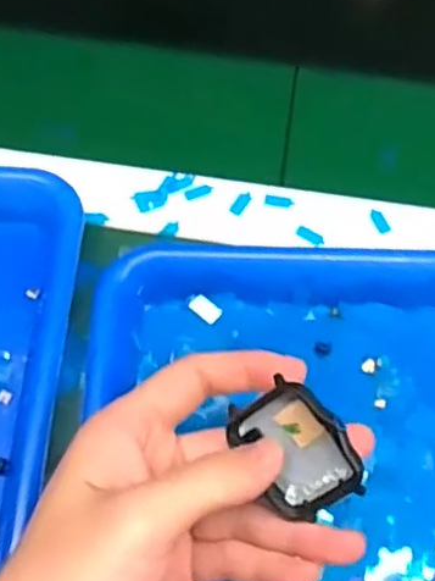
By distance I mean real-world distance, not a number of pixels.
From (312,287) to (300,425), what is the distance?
0.375ft

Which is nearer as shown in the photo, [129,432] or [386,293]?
[129,432]

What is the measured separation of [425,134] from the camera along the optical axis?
1017 millimetres

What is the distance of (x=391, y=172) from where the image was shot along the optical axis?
3.414 ft

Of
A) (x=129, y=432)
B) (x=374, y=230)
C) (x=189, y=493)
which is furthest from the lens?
(x=374, y=230)

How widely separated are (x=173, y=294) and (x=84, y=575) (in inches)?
6.77

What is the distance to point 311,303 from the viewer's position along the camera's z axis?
37.1 cm

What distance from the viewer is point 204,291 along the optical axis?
37.0 cm

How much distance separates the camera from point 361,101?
100.9 centimetres

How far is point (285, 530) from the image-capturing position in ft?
0.872

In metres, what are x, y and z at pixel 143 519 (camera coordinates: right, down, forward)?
(-0.022, 0.068, 0.225)

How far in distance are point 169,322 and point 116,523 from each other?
0.151 m

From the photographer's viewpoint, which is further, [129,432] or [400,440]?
[400,440]

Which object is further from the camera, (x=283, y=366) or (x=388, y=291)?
(x=388, y=291)

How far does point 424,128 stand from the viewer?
1.016 metres

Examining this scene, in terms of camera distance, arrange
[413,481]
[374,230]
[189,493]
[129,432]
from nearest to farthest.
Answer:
[189,493], [129,432], [413,481], [374,230]

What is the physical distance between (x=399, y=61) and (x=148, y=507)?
0.907 m

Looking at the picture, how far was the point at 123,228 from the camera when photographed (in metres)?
0.394

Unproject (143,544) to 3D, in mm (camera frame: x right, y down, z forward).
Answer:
(-22, 76, 224)

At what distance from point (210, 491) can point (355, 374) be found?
0.140 metres

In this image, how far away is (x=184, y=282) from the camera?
368 mm

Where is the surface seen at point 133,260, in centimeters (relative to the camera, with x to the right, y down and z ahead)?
(-4.0, -1.4, 35.3)

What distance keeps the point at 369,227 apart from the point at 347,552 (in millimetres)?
192
